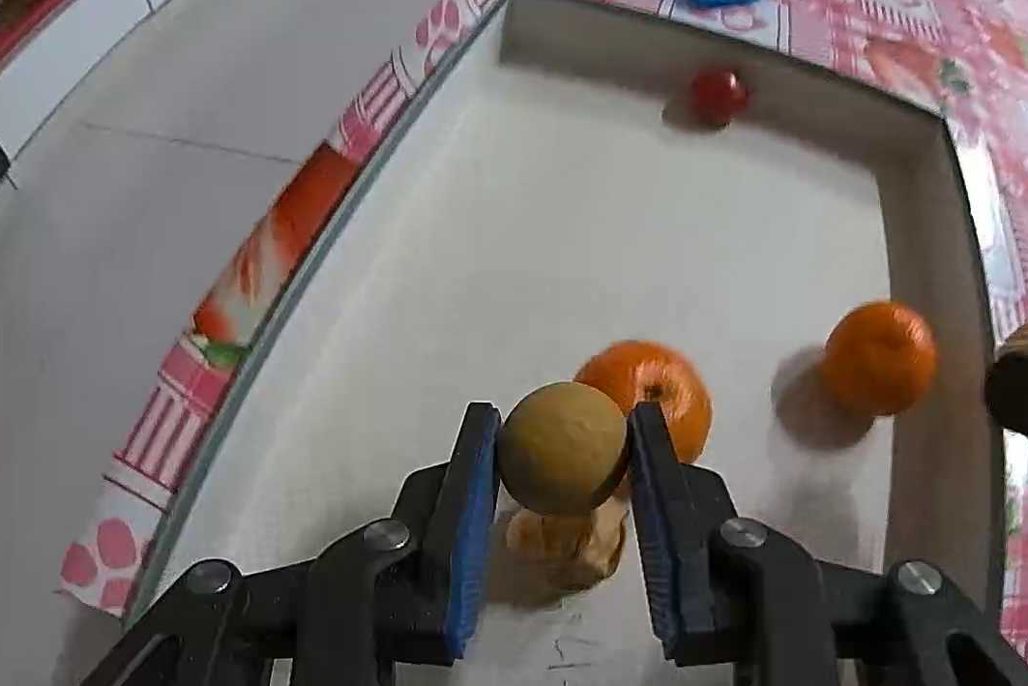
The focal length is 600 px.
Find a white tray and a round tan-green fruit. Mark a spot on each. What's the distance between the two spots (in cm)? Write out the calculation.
White tray: pixel (545, 217), depth ≈ 21.2 cm
Round tan-green fruit: pixel (562, 439), depth ≈ 10.5 cm
Offset in the image plane ≈ 5.0 cm
Depth offset = 21.2 − 10.5 = 10.7 cm
Distance = √(offset in the image plane² + depth offset²) = √(5.0² + 10.7²) = 11.8 cm
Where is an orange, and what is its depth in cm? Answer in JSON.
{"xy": [878, 356], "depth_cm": 15.6}
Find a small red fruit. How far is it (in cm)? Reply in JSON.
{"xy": [718, 94], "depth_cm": 23.7}
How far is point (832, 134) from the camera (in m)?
0.245
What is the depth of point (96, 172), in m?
0.935
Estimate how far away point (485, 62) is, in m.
0.246
